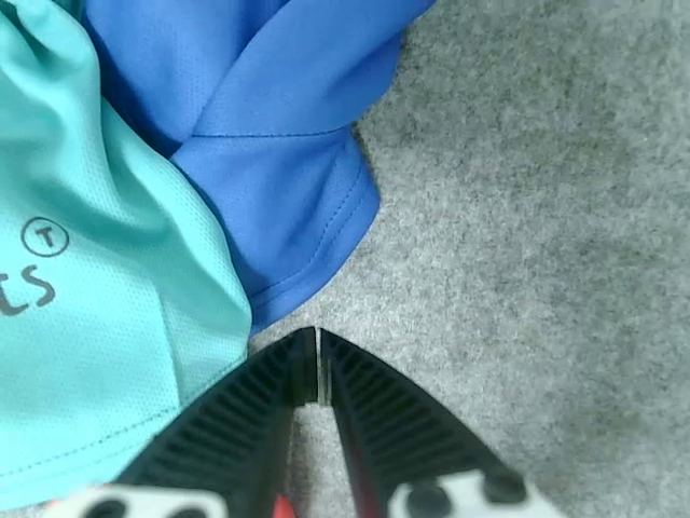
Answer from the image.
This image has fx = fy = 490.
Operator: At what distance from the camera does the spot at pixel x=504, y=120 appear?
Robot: approx. 7.4 inches
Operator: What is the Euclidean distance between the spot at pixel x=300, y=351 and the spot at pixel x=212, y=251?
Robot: approx. 2.4 inches
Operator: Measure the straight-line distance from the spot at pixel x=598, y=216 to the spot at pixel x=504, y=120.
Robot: approx. 2.2 inches
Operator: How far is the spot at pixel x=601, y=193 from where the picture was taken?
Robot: approx. 7.7 inches
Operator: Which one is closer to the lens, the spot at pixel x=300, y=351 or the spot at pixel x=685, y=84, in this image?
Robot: the spot at pixel x=300, y=351
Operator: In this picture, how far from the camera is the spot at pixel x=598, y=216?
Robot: approx. 7.8 inches
